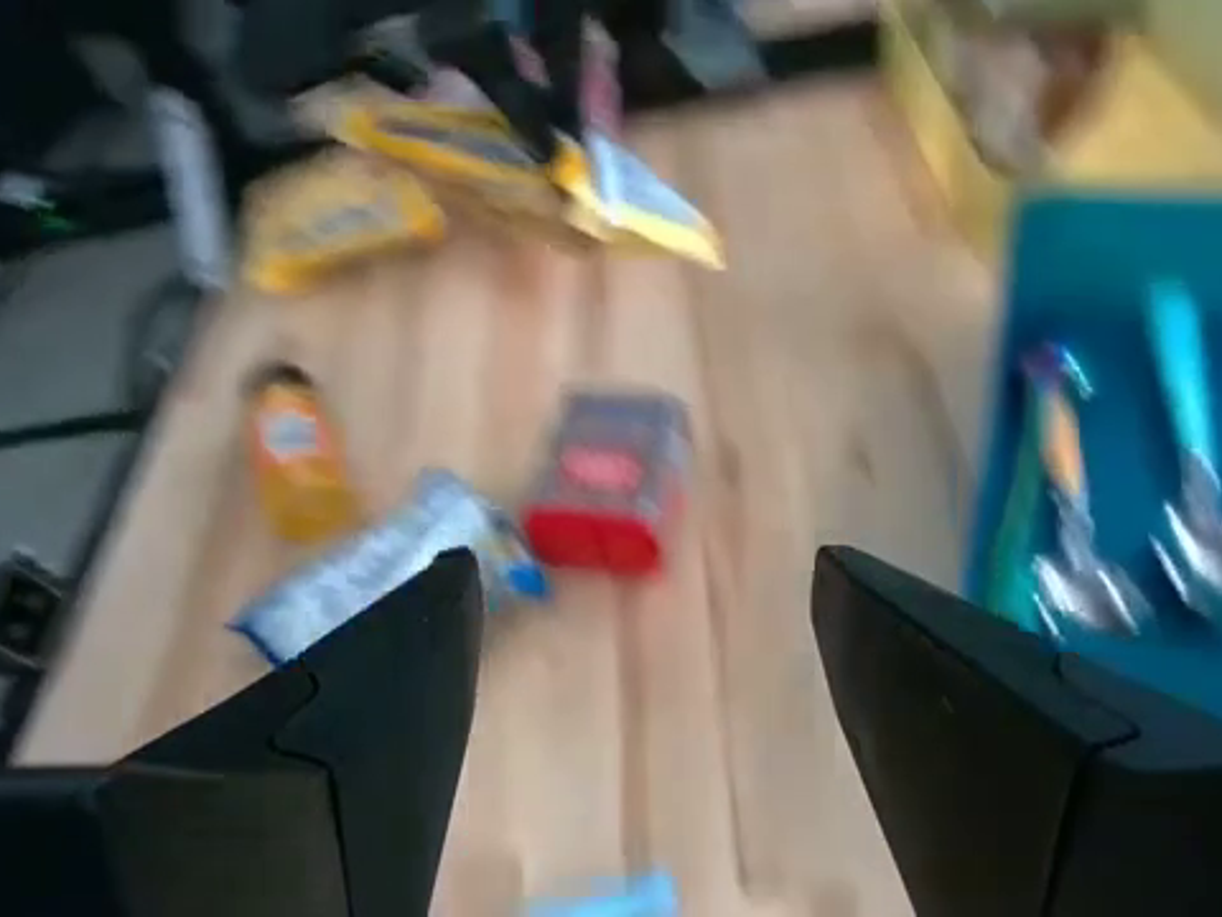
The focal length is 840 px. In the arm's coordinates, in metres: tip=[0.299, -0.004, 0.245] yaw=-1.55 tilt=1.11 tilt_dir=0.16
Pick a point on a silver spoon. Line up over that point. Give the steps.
Silver spoon: pixel (1210, 559)
Spot straight below the gripper: below the image
Error right in the image ≈ 0.187 m
Error up in the image ≈ 0.136 m
Image right, in the arm's axes = (cos(yaw), sin(yaw)) = (cos(-1.55), sin(-1.55)) = (0.021, -1.000)
Image up, in the arm's axes = (-sin(yaw), cos(yaw)) = (1.000, 0.021)
Move = error right × image right + error up × image up = 0.187 × (0.021, -1.000) + 0.136 × (1.000, 0.021) = (0.140, -0.184) m
Target = tip + move = (0.299, -0.004) + (0.140, -0.184) = (0.439, -0.188) m
Length of the move = √(0.140² + (-0.184)²) = 0.231 m
Lined up before the move (within 0.02 m)? 0.231 ≥ 0.02, so no
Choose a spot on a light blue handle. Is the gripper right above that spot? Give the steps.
Light blue handle: pixel (1177, 317)
Spot straight below the gripper: below the image
Error right in the image ≈ 0.230 m
Error up in the image ≈ 0.271 m
Image right, in the arm's axes = (cos(yaw), sin(yaw)) = (cos(-1.55), sin(-1.55)) = (0.021, -1.000)
Image up, in the arm's axes = (-sin(yaw), cos(yaw)) = (1.000, 0.021)
Move = error right × image right + error up × image up = 0.230 × (0.021, -1.000) + 0.271 × (1.000, 0.021) = (0.276, -0.224) m
Target = tip + move = (0.299, -0.004) + (0.276, -0.224) = (0.575, -0.228) m
Length of the move = √(0.276² + (-0.224)²) = 0.355 m
Lined up (within 0.02 m)? 0.355 ≥ 0.02, so no
